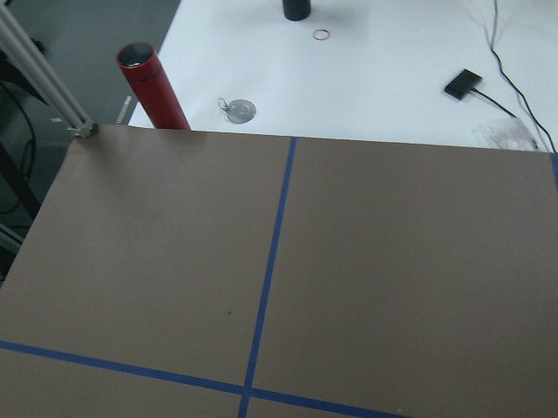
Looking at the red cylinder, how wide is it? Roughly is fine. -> Something like 6 centimeters.
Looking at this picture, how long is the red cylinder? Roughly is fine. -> My estimate is 15 centimeters.
